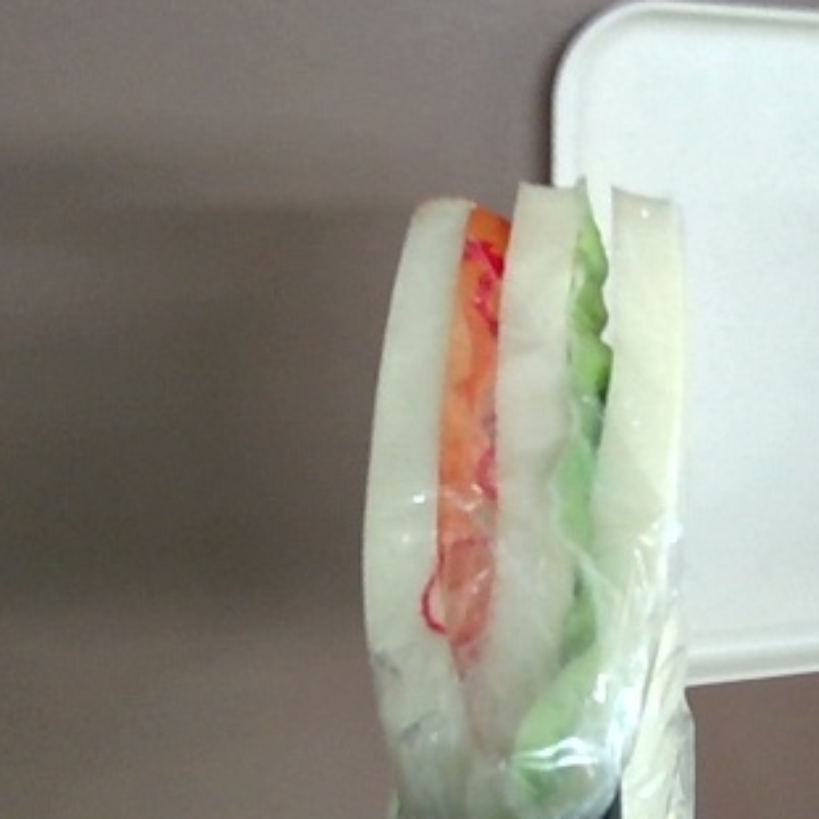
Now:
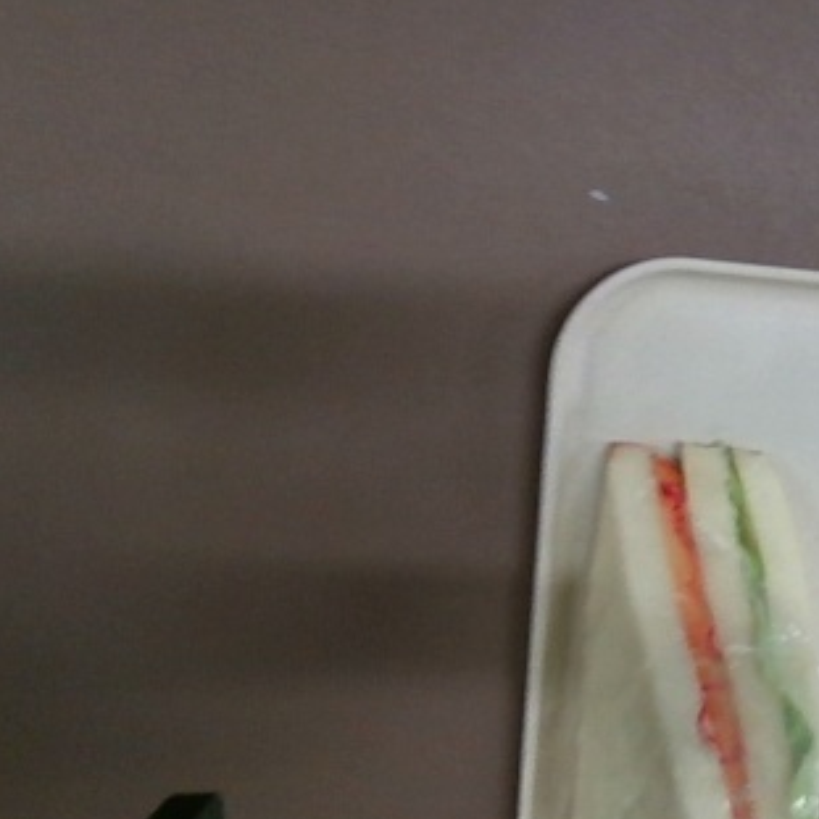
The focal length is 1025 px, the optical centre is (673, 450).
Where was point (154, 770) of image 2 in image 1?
[249, 465]
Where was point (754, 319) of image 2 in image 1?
[711, 53]
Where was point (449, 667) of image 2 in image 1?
hidden
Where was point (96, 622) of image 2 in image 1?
[189, 343]
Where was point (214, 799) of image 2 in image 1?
on the gripper
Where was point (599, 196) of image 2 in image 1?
out of view
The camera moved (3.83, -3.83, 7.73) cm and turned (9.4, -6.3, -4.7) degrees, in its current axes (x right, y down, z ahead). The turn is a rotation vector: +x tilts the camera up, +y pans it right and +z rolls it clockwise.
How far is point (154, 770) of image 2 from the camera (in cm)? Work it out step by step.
In image 1: (249, 465)
Lens distortion: small
Without the rotation = (249, 465) rotated by (-9.4, 6.3, 4.7) degrees = (365, 602)
Shift in x = 365 - 154 = 211 px
Pixels from centre = 365 - 673 = -308 px
Depth = (focal length * move right - pixels from centre * move ahead) / shift = (1025 * 3.83 - (-308) * 7.73) / 211 = (3925.75 - (-2380.84)) / 211 = 6306.59 / 211 = 29.9 cm
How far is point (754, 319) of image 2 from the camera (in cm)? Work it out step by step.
In image 1: (711, 53)
Lens distortion: small
Without the rotation = (711, 53) rotated by (-9.4, 6.3, 4.7) degrees = (845, 242)
Shift in x = 845 - 754 = 91 px
Pixels from centre = 845 - 673 = 172 px
Depth = (focal length * move right - pixels from centre * move ahead) / shift = (1025 * 3.83 - 172 * 7.73) / 91 = (3925.75 - 1329.56) / 91 = 2596.19 / 91 = 28.5 cm
